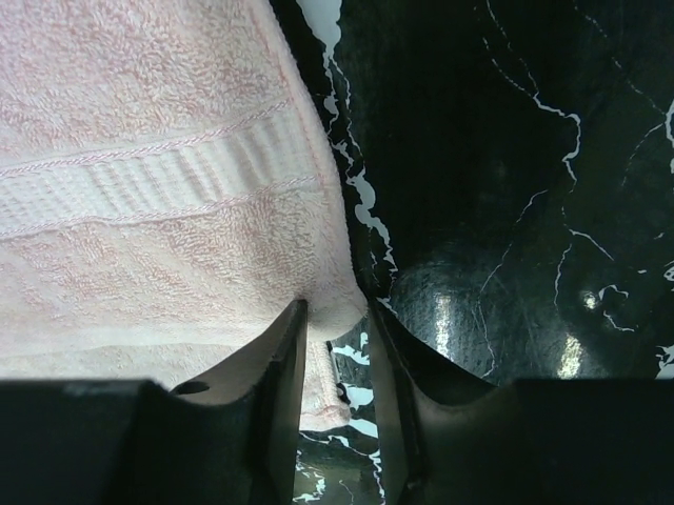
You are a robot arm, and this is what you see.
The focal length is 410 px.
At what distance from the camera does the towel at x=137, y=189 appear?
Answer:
~124 millimetres
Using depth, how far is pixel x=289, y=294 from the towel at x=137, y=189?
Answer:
~58 millimetres
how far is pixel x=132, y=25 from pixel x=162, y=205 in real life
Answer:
~50 millimetres
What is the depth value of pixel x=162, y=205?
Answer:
~127 millimetres
